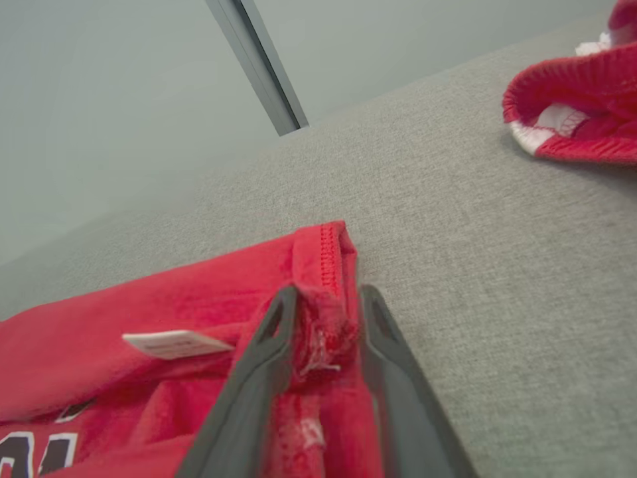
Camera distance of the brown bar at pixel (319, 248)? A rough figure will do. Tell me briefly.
There isn't a brown bar in this view.
Depth-wise, which is further back, the pale wall at pixel (63, 99) or the surface at (598, 69)? Tell me briefly.
The pale wall at pixel (63, 99) is further away.
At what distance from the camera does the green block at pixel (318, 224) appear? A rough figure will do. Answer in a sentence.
I can't answer that: there isn't a green block in the photo.
Estimate the camera's range to the surface at (346, 270). A rough figure will do. Tell me briefly.
I'd estimate 136 millimetres.
How far is the surface at (292, 269) from me, looking through this camera? A rough figure will do. Tell me briefly.
128 millimetres from the camera.
